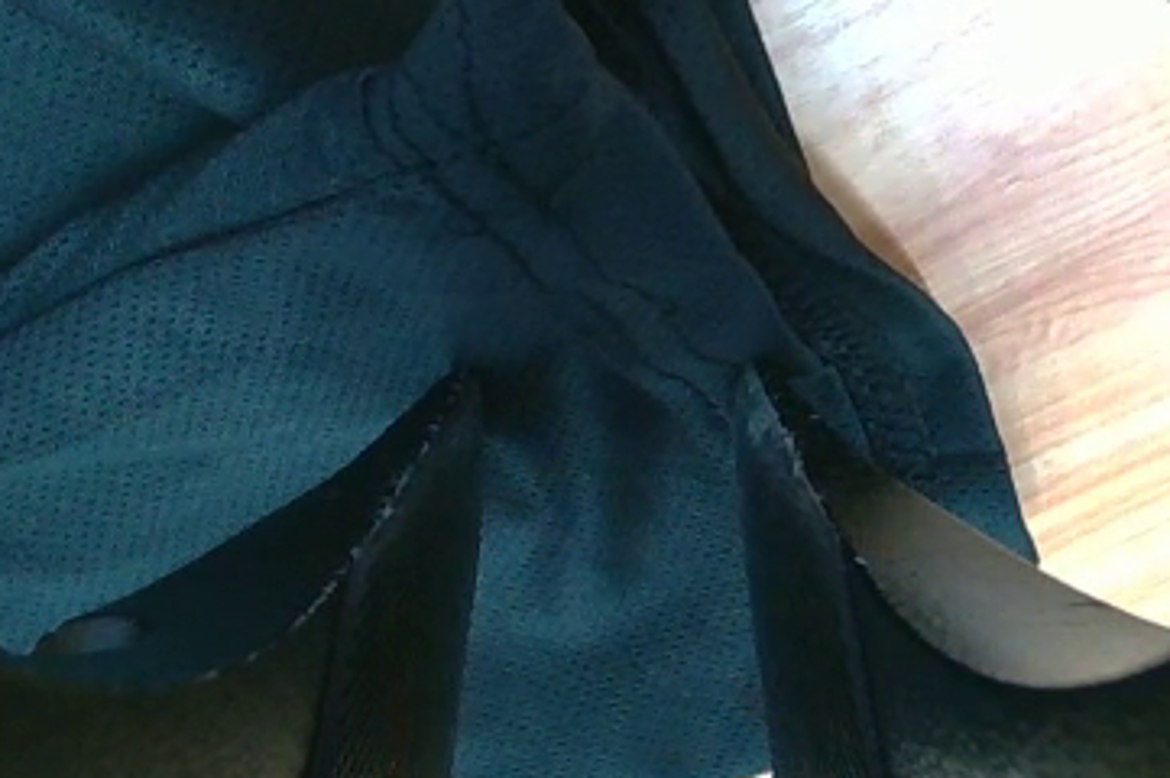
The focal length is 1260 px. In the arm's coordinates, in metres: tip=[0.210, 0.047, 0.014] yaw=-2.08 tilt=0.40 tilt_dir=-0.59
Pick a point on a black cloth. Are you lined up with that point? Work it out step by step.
Black cloth: pixel (153, 47)
Going straight down, the gripper lands at: (607, 401)
Offset right in the picture ≈ -0.046 m
Offset up in the picture ≈ 0.045 m
Picture right, in the arm's axes = (cos(yaw), sin(yaw)) = (cos(-2.08), sin(-2.08)) = (-0.487, -0.873)
Picture up, in the arm's axes = (-sin(yaw), cos(yaw)) = (0.873, -0.487)
Move = offset right · picture right + offset up · picture up = -0.046 · (-0.487, -0.873) + 0.045 · (0.873, -0.487) = (0.062, 0.018) m
New position = tip + move = (0.210, 0.047) + (0.062, 0.018) = (0.272, 0.065) m
Length of the move = √(0.062² + 0.018²) = 0.065 m
Lined up (within 0.02 m)? 0.065 ≥ 0.02, so no
